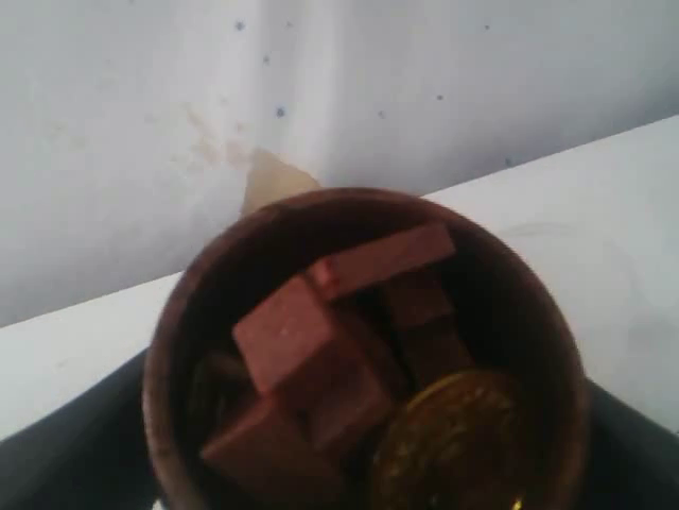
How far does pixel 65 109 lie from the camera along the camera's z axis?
1.838 ft

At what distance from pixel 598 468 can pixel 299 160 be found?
0.60 meters

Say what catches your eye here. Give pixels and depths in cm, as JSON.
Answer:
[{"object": "wooden cup", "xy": [530, 308], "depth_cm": 9.3}]

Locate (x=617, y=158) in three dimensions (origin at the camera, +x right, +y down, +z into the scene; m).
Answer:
(0.337, -0.088, 0.633)

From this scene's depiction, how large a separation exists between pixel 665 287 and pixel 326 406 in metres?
0.49

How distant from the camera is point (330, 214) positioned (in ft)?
0.33

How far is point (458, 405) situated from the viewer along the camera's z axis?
8.3 centimetres

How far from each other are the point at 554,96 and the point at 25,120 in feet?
2.04

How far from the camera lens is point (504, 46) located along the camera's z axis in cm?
63.2

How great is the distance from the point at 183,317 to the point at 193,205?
601 mm

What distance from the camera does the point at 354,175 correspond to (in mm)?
686

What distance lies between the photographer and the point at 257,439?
0.240 feet

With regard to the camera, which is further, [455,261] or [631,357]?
[631,357]

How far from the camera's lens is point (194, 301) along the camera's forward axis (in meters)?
0.09

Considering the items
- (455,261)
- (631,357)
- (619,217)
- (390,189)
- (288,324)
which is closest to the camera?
(288,324)

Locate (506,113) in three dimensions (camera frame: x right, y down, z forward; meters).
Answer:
(0.218, -0.153, 0.678)

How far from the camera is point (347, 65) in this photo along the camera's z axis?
23.91 inches

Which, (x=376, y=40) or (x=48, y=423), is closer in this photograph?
(x=48, y=423)
